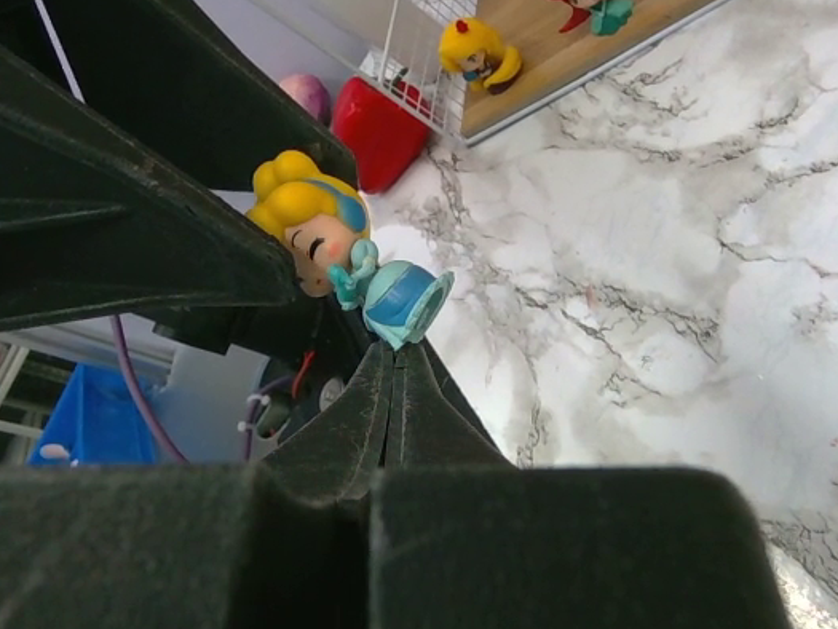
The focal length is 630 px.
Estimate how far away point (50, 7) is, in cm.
15.4
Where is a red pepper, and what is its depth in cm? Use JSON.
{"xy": [385, 138], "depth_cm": 48.4}
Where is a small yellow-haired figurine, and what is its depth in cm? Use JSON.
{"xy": [471, 50], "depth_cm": 39.6}
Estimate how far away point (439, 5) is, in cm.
59.1
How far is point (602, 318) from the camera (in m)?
0.308
